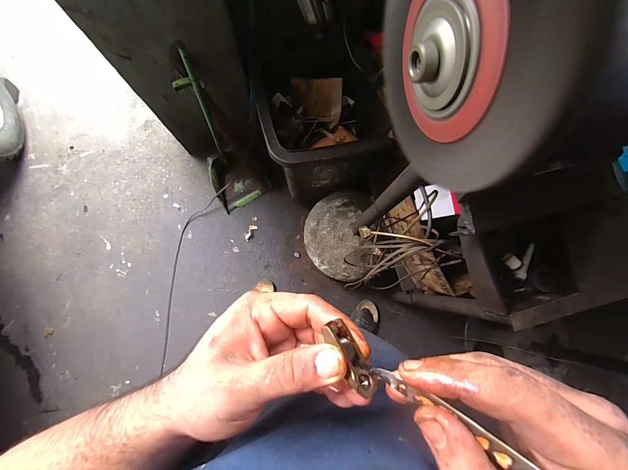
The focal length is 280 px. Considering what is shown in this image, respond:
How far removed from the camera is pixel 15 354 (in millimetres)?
1325

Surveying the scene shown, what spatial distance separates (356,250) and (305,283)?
36.2 centimetres

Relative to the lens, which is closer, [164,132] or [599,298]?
[599,298]

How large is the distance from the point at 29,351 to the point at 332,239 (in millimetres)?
1666

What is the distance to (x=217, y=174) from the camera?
1.370 meters

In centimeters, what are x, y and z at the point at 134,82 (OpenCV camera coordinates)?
(-59.7, -50.9, 91.8)

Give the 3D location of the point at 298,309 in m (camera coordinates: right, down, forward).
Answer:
(-0.010, 0.048, 0.175)

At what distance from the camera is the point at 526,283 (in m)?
0.335

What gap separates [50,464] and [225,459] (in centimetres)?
12.4

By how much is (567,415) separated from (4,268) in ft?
7.075

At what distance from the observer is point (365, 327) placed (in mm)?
1253

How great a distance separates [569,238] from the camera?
30.6 cm

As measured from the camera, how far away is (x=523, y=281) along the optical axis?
335 millimetres

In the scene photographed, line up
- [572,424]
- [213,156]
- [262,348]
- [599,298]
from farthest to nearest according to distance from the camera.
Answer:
[213,156]
[599,298]
[262,348]
[572,424]

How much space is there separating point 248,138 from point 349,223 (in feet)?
1.834

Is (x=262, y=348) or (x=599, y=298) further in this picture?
(x=599, y=298)

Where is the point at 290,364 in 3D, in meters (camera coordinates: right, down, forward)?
(-0.012, 0.069, 0.146)

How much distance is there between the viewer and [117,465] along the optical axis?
0.179 meters

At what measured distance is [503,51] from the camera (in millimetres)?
115

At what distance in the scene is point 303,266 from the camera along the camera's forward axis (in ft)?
4.427

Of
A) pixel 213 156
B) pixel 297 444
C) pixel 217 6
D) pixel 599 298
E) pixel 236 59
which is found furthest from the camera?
pixel 213 156

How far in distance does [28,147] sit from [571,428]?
237.8 centimetres

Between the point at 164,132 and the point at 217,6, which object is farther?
the point at 164,132
